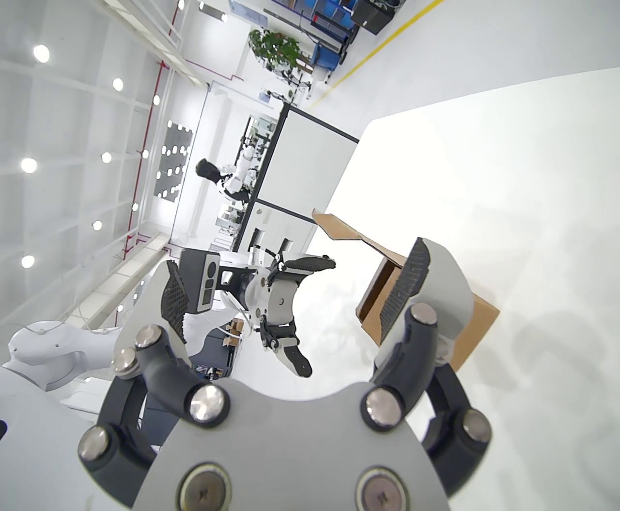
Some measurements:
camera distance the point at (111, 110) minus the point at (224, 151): -6 feet.
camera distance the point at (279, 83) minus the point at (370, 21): 8 feet.
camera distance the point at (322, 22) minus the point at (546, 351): 12 feet.
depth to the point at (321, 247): 2 feet.
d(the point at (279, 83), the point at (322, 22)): 6 feet.
